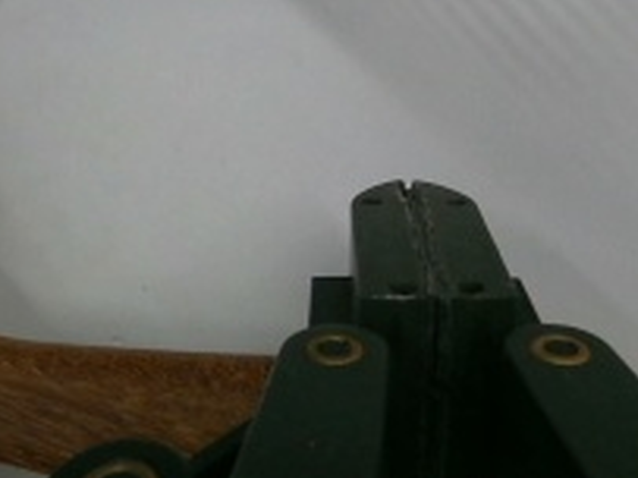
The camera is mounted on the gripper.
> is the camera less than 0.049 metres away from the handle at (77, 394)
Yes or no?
no
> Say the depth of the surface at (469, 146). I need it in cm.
about 13.5 centimetres
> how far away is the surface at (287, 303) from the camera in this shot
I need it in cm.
about 12.0 centimetres
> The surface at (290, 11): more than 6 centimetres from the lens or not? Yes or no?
yes
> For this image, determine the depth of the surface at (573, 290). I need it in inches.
about 4.9 inches
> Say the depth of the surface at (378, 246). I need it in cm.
about 8.5 centimetres
